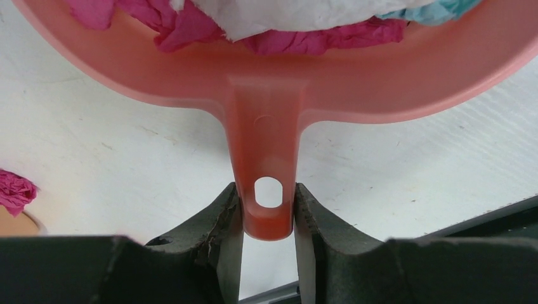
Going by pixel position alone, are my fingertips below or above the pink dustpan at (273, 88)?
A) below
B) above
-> A) below
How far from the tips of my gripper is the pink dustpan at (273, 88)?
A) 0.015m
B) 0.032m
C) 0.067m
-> C) 0.067m
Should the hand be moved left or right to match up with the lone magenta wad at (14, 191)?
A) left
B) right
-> A) left
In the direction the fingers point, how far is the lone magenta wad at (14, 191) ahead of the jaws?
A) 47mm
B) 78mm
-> A) 47mm
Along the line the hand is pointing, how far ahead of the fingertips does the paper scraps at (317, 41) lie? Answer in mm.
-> 11mm.
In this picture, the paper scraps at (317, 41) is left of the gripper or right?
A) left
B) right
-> B) right
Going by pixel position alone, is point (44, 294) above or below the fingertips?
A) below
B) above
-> A) below
